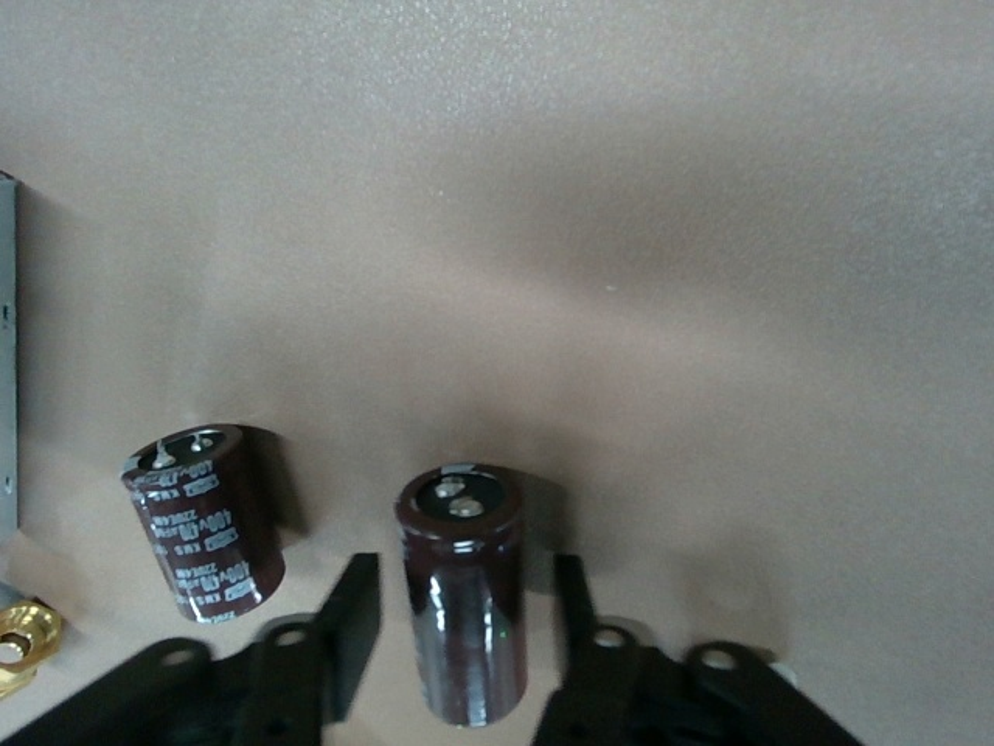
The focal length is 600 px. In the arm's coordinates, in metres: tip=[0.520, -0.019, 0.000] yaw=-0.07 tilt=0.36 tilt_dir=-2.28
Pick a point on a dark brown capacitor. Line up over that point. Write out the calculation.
Dark brown capacitor: at (462, 600)
Going straight down, the gripper lands at: (464, 607)
Error right in the picture ≈ 0.007 m
Error up in the picture ≈ 0.025 m
Picture right, in the arm's axes = (cos(yaw), sin(yaw)) = (cos(-0.07), sin(-0.07)) = (0.998, -0.070)
Picture up, in the arm's axes = (-sin(yaw), cos(yaw)) = (0.070, 0.998)
Move = error right × picture right + error up × picture up = 0.007 × (0.998, -0.070) + 0.025 × (0.070, 0.998) = (0.009, 0.024) m
Target = tip + move = (0.520, -0.019) + (0.009, 0.024) = (0.529, 0.005) m
Length of the move = √(0.009² + 0.024²) = 0.026 m
Lined up before the move (within 0.02 m)? 0.026 ≥ 0.02, so no
